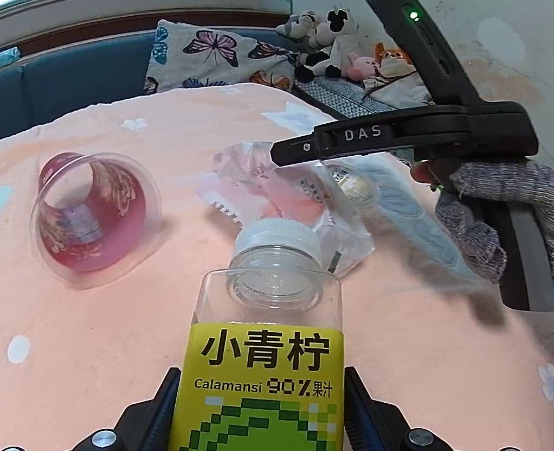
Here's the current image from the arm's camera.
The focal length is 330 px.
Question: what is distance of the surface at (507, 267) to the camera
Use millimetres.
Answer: roughly 173 mm

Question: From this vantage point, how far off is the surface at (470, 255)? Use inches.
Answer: roughly 7.2 in

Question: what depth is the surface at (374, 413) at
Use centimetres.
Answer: roughly 8.1 cm

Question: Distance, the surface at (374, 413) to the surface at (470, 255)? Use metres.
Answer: roughly 0.144 m

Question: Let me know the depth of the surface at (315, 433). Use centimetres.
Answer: roughly 7.8 cm

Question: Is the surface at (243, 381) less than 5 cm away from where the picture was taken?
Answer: no

